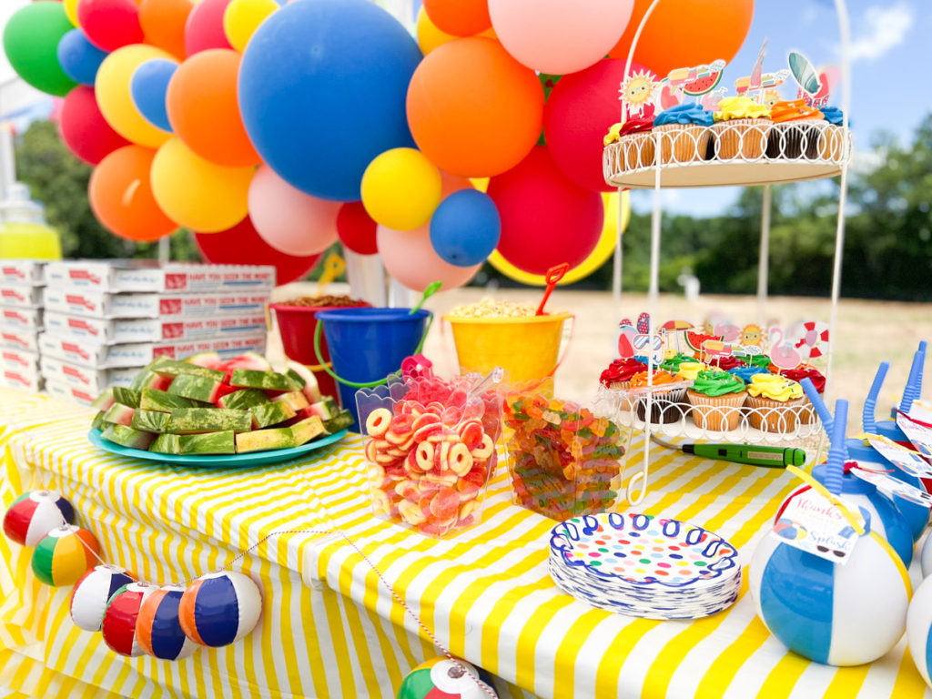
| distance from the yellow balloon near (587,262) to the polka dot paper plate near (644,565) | 3.1 feet |
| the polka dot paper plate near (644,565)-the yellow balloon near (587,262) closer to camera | the polka dot paper plate |
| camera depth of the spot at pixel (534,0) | 3.8 feet |
